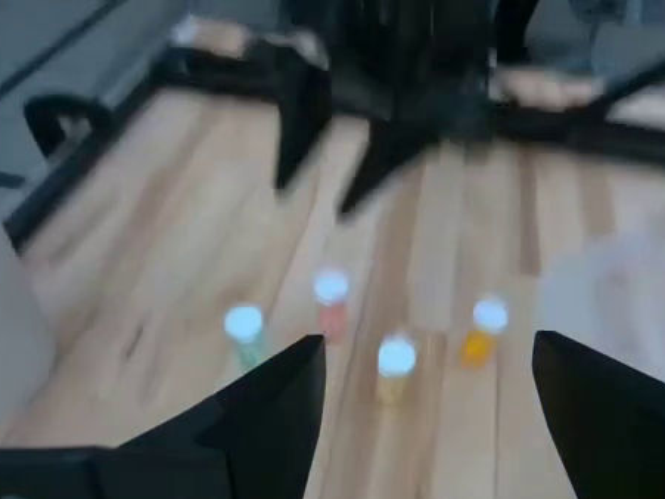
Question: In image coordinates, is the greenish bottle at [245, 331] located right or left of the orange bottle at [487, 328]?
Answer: left

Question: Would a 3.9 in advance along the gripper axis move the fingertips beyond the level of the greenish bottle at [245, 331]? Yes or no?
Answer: no

